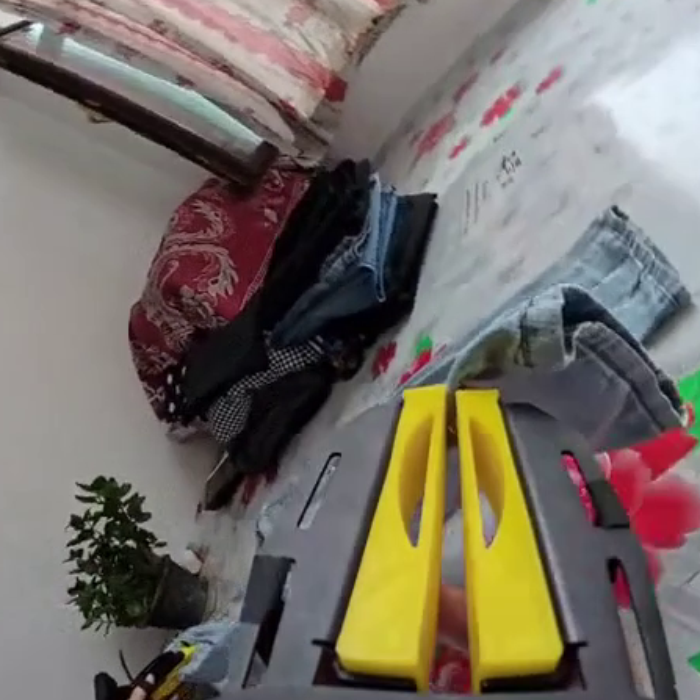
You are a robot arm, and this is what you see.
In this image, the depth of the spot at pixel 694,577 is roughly 7.4 in.
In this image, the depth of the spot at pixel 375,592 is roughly 2.6 in.
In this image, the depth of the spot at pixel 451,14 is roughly 47.3 in.
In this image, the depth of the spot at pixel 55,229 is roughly 63.7 in.
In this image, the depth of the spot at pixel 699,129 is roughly 13.6 in.
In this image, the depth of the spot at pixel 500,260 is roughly 23.1 in.
